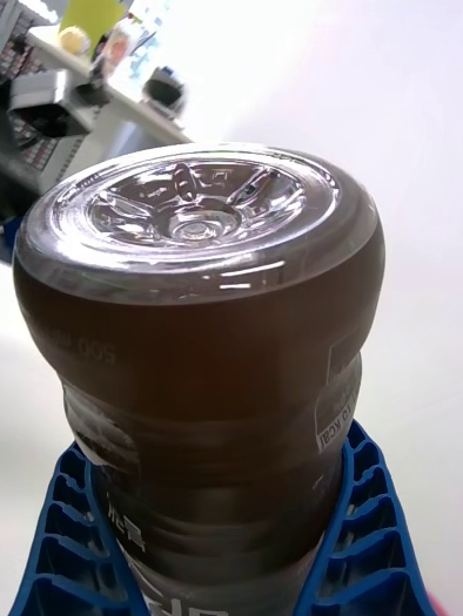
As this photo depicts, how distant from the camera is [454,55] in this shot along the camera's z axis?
27.61 inches

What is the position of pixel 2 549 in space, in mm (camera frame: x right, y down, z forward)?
(-215, 228, 430)

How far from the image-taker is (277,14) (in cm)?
135.2

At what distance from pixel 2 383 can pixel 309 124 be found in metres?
0.78

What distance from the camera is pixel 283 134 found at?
106.2 centimetres

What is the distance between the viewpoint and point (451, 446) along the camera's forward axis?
19.54 inches

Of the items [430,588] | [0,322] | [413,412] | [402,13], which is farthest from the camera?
[402,13]

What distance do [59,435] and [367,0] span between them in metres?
1.04

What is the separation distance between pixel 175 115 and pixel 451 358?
1.66 m

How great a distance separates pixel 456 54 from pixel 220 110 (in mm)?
883

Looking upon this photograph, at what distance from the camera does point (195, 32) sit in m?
2.06

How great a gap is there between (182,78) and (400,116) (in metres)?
1.49

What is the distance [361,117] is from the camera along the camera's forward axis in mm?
841

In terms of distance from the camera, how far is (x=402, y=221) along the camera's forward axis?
2.199ft

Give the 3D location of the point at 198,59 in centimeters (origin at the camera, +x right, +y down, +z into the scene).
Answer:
(-14.0, -104.5, 189.0)

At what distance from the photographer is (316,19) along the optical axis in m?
1.13

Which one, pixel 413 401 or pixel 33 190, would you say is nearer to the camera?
pixel 33 190

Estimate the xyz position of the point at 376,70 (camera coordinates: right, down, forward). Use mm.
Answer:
(271, -444, 852)

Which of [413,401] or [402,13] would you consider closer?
[413,401]

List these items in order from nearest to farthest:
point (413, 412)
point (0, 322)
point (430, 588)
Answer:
point (430, 588)
point (413, 412)
point (0, 322)

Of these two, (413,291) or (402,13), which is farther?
(402,13)

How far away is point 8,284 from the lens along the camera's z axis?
0.80m

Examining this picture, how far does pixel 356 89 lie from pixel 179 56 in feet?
5.17
